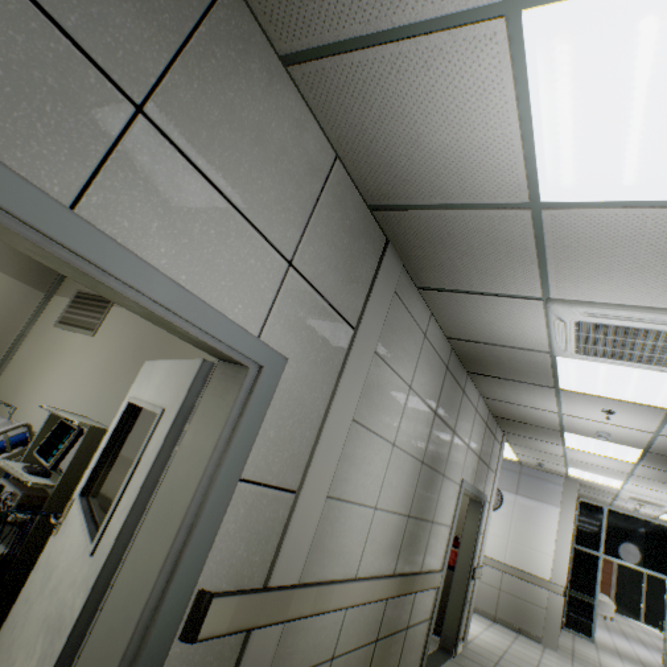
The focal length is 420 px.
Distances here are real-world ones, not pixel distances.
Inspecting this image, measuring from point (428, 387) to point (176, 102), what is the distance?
3.18 meters

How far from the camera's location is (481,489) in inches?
257

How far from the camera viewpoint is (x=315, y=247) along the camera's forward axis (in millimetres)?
2235

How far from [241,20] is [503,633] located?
418 inches

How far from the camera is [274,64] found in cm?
180

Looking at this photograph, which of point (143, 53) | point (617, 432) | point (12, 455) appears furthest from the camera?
point (617, 432)

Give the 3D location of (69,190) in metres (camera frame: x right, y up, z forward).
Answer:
(-0.76, 0.42, 1.25)

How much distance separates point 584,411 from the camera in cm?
482

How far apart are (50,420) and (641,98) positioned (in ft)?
13.7

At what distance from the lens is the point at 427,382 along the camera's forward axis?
393cm

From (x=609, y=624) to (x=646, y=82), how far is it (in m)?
20.3

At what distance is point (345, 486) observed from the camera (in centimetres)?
287

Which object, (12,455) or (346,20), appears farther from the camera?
(12,455)

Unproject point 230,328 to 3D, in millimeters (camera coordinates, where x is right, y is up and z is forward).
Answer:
(-422, 29, 1792)

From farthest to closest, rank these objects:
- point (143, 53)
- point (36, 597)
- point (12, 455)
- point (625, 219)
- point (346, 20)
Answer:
point (12, 455), point (36, 597), point (625, 219), point (346, 20), point (143, 53)

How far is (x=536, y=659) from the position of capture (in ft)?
24.6

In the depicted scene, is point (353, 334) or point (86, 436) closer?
point (353, 334)

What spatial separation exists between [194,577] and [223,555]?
19 cm

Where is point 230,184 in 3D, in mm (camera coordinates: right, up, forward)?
(-415, 613, 1713)

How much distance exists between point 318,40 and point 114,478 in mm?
3633

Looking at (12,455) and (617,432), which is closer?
(12,455)

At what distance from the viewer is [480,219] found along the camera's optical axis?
2.32 metres

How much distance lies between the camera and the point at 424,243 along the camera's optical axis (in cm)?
275
